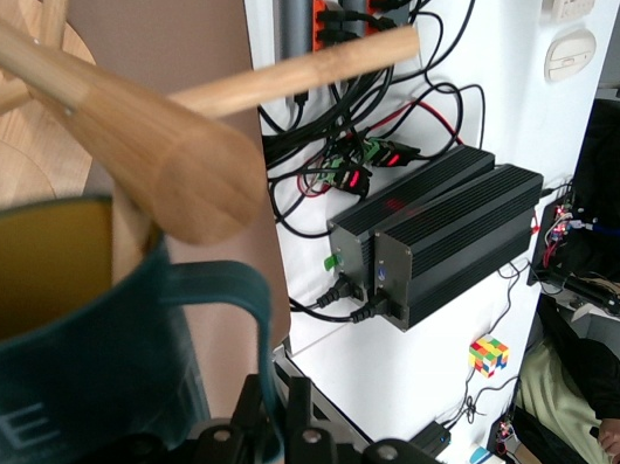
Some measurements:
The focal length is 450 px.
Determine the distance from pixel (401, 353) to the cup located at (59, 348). 74.7 centimetres
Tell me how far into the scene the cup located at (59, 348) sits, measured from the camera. 9.6 centimetres
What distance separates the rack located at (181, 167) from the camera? 8.6 centimetres
